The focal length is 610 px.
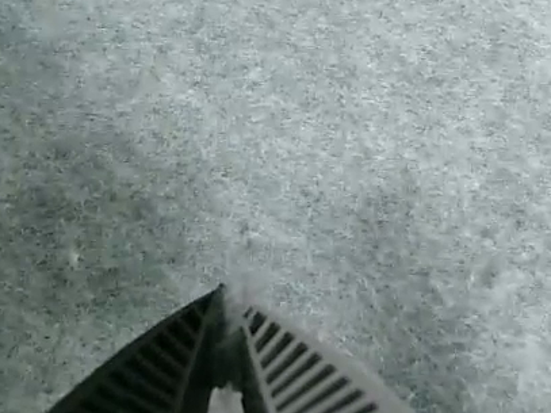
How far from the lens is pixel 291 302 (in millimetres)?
206

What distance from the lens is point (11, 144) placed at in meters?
0.212

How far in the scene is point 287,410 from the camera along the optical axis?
0.096 meters

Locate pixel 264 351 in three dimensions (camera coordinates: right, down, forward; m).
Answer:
(-0.002, 0.027, 0.112)

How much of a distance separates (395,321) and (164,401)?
5.01 inches

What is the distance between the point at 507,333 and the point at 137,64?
170 mm

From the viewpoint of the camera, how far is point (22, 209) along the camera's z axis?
0.201 m

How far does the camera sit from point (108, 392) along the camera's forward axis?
98mm

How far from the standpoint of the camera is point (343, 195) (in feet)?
0.756

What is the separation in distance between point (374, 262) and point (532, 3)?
0.563ft

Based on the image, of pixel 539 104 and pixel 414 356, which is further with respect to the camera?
pixel 539 104

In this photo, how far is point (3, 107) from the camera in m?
0.218

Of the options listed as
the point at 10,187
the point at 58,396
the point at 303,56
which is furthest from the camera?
the point at 303,56

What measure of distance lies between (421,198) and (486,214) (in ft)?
0.087

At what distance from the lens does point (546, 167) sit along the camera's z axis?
257 millimetres

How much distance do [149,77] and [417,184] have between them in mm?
112

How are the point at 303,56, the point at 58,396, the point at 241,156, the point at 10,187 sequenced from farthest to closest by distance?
the point at 303,56 → the point at 241,156 → the point at 10,187 → the point at 58,396

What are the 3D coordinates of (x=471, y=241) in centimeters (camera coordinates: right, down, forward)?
(7.4, 1.3, 23.2)

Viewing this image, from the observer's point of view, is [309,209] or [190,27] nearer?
[309,209]

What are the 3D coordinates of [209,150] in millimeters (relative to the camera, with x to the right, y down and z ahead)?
(-25, -21, 227)

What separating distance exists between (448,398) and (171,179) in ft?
0.394

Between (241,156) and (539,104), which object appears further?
(539,104)

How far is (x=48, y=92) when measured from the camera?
22.5 centimetres
